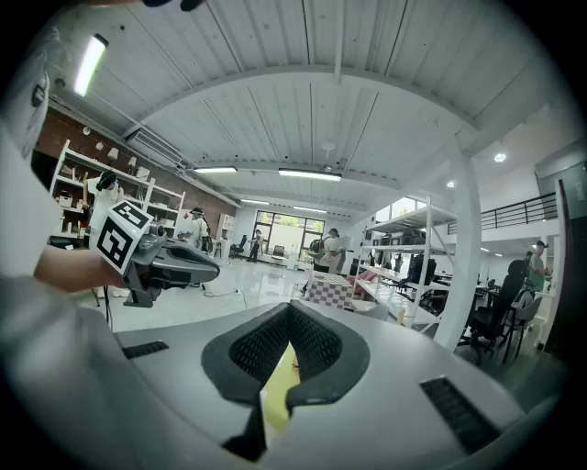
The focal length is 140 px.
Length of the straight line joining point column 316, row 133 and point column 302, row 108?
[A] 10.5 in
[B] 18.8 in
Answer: B
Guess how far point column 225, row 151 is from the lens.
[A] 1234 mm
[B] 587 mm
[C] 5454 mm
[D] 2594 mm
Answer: D
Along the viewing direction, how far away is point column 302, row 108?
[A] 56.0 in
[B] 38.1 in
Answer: A
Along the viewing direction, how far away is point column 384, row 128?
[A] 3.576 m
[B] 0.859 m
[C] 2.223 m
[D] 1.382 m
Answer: D
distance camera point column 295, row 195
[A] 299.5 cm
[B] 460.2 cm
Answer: B
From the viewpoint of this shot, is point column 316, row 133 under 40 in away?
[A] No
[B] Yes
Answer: A
